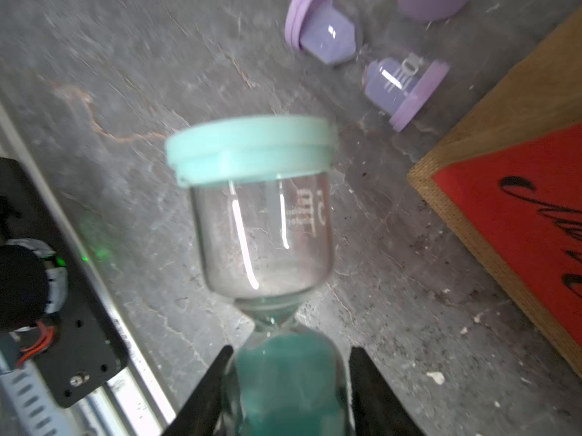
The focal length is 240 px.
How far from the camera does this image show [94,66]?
0.215m

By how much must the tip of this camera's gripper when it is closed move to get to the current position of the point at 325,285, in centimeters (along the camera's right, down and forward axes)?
(2.3, -0.2, 9.5)

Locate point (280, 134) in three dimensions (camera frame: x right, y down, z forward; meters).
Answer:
(-0.002, -0.020, 0.062)

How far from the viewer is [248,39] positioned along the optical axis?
7.68 inches

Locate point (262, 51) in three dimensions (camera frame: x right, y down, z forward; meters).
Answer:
(-0.022, -0.122, 0.193)

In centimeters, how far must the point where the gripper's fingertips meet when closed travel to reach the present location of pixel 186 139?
8.2

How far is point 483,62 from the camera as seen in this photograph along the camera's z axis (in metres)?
0.171

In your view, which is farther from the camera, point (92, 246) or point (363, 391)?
point (92, 246)

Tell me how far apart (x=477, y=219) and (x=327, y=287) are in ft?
0.375

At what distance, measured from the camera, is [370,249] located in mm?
185

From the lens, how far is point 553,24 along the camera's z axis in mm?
164

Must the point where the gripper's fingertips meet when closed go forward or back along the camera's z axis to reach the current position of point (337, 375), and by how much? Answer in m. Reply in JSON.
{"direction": "back", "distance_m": 0.020}

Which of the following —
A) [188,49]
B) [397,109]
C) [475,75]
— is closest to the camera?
[397,109]

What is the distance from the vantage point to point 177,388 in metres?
0.208

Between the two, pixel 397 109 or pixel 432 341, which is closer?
pixel 397 109

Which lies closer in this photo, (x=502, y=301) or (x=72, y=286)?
(x=502, y=301)

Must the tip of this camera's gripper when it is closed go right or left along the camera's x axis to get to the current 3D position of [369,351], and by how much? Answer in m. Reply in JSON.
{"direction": "right", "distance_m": 0.057}

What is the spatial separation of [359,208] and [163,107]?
0.584 ft

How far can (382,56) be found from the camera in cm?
18.0

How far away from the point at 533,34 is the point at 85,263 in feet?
1.262

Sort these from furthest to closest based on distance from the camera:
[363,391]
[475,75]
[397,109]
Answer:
[475,75] > [397,109] > [363,391]

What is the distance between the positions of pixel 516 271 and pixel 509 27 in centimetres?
16.0

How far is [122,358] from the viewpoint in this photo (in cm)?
20.9

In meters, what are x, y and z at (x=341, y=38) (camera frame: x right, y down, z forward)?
(0.033, -0.110, 0.160)

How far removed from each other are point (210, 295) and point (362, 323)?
12.3cm

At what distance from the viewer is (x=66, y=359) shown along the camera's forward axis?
21.2 centimetres

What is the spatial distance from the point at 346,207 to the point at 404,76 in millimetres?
87
